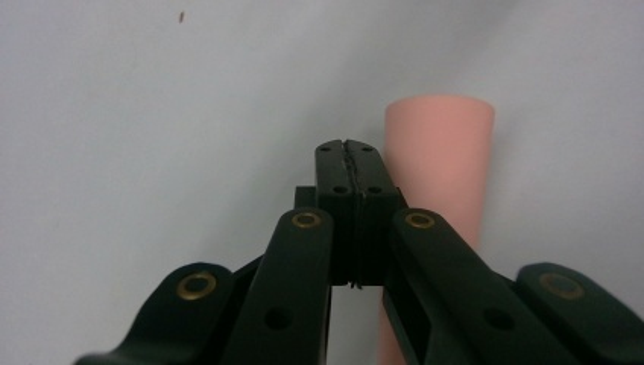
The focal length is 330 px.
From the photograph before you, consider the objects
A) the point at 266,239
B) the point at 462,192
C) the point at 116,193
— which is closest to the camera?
the point at 462,192

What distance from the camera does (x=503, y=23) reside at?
11.1 cm

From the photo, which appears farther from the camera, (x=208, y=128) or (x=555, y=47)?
(x=208, y=128)

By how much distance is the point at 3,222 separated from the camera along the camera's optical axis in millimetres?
168

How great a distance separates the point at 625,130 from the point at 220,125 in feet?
0.460

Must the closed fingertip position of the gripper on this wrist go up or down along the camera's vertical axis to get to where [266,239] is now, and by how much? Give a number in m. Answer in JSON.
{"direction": "down", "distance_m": 0.020}

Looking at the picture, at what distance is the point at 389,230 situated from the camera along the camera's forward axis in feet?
0.259

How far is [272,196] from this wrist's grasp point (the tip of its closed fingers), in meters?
0.035

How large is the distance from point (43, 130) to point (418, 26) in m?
0.184

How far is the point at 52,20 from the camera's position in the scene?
0.168 meters

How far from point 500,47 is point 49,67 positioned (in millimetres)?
207

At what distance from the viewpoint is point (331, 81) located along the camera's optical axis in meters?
0.126

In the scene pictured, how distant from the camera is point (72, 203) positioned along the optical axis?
157mm

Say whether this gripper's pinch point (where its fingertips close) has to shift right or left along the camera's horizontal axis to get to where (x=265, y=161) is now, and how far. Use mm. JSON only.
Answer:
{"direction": "left", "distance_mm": 33}

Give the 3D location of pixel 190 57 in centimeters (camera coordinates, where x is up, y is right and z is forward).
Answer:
(5.5, -5.8, 14.4)

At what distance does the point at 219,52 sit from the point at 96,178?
83 millimetres

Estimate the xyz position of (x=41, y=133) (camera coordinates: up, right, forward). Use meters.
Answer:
(0.025, -0.141, 0.165)

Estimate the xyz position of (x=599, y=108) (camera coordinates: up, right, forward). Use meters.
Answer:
(0.023, 0.087, 0.102)

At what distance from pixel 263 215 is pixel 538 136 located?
100mm

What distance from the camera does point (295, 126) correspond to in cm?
12.9

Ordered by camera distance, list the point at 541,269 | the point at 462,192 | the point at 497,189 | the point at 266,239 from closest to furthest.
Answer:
the point at 541,269
the point at 462,192
the point at 497,189
the point at 266,239

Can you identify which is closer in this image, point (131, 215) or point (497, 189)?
point (497, 189)

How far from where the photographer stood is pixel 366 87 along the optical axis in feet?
0.400

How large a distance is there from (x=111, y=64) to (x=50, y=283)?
109mm

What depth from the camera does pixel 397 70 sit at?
0.119m

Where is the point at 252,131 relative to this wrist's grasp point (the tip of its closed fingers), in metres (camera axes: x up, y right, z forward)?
(0.023, -0.038, 0.022)
